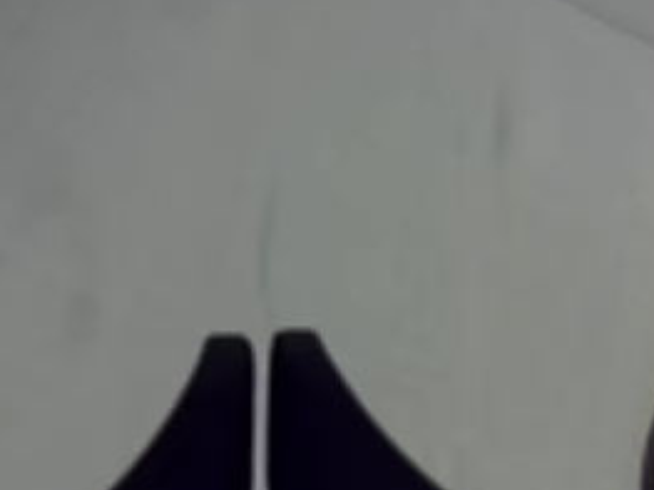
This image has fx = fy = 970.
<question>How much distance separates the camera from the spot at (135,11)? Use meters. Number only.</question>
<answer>0.483</answer>
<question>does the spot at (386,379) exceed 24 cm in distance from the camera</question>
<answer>Yes</answer>
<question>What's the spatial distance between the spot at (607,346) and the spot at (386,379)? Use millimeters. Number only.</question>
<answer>117</answer>
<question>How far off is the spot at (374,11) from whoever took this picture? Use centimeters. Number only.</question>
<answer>55.9</answer>
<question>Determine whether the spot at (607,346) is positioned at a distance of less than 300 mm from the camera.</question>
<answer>No</answer>
